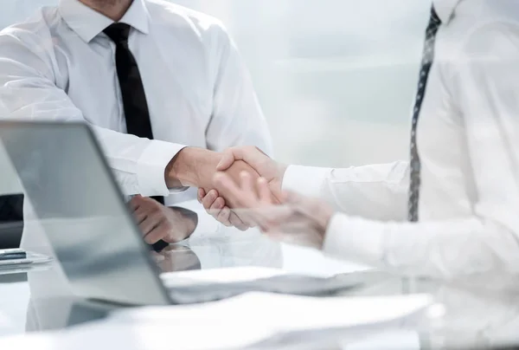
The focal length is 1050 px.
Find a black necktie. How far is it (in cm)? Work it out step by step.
Position in the image: (132, 93)
Edges: (117, 23), (163, 247)
Size in the image = √((163 - 117)² + (247 - 23)²) = 229 px
Actual size ≈ 43.0 cm
Depth = focal length · actual size / size in the image = 1050 · 43.0 / 229 = 197.2 cm
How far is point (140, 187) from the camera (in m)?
1.969
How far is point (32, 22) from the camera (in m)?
1.906
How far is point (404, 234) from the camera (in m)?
1.733
